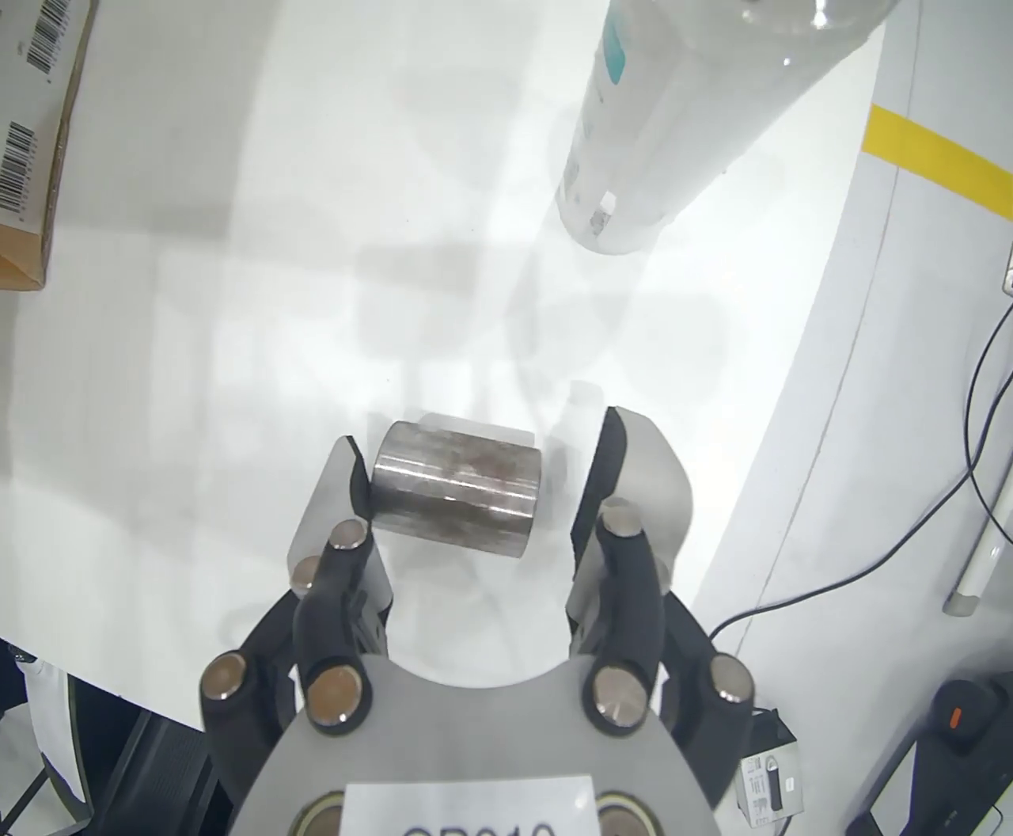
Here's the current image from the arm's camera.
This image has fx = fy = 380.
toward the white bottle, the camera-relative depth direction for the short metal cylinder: closer
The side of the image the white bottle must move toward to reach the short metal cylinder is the left.
